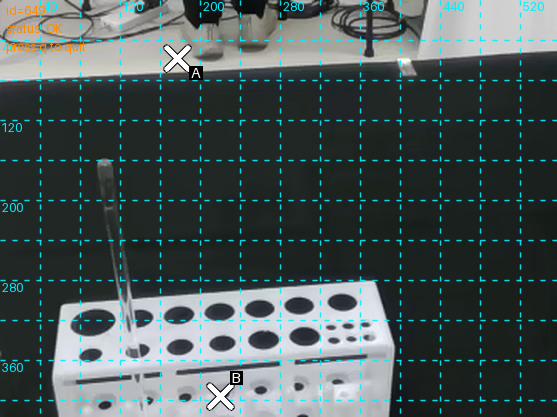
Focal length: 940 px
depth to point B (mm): 664
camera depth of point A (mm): 2843
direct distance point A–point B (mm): 2271
